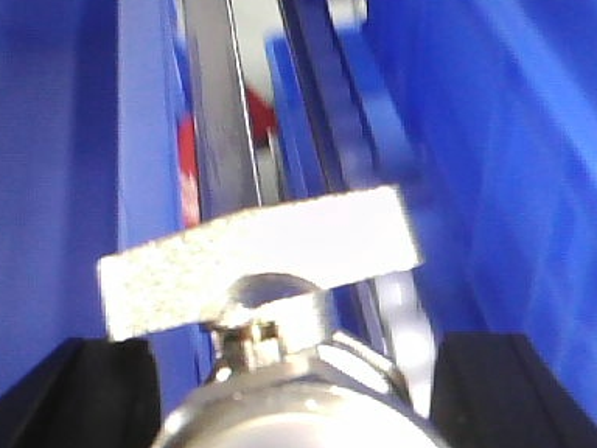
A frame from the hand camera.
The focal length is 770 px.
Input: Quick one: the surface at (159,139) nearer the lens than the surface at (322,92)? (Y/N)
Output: Y
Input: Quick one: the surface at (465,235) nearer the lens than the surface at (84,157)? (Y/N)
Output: Y
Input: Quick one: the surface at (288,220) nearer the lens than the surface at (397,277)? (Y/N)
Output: Y
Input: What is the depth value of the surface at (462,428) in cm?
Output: around 9 cm
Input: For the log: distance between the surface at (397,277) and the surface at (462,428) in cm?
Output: around 36 cm
